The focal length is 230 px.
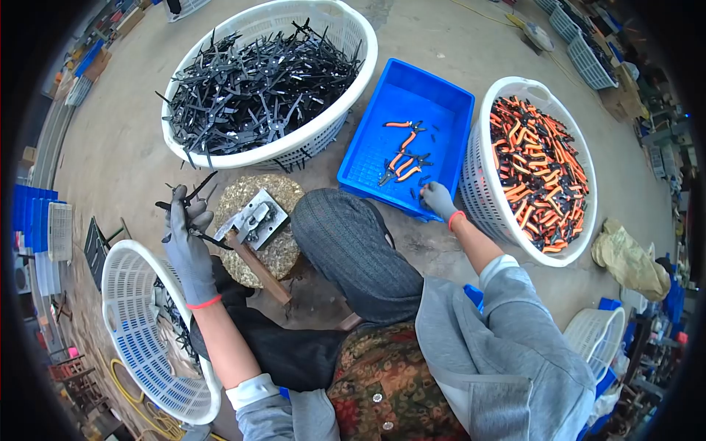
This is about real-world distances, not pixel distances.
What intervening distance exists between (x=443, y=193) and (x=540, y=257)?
1.180 ft

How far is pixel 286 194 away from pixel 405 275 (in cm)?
28.1

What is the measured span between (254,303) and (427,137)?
89.3 centimetres

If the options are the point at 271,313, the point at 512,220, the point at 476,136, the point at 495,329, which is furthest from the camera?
the point at 271,313

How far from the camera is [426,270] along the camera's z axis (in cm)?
78.4

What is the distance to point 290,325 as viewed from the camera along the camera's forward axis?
2.537 ft

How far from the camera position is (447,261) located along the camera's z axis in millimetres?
791

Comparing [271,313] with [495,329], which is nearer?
[495,329]

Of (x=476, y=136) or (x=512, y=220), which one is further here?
(x=476, y=136)

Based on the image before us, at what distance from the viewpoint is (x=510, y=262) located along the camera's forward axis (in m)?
0.34

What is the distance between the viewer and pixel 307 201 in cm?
30.7

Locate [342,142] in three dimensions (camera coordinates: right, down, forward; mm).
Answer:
(-64, -315, 776)

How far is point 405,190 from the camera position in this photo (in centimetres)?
78.0

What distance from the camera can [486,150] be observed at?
1.569 ft

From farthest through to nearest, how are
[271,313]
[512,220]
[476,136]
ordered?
[271,313] → [476,136] → [512,220]

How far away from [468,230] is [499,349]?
31.1cm

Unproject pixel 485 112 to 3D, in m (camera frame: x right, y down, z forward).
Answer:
(0.335, -0.312, 0.477)

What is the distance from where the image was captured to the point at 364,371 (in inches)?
10.47

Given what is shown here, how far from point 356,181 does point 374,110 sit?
0.29 metres

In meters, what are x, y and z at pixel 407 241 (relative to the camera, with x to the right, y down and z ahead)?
(0.164, 0.043, 0.779)

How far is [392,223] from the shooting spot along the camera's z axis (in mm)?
778

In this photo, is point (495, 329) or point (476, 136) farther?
point (476, 136)

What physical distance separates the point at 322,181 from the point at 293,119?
0.26 metres
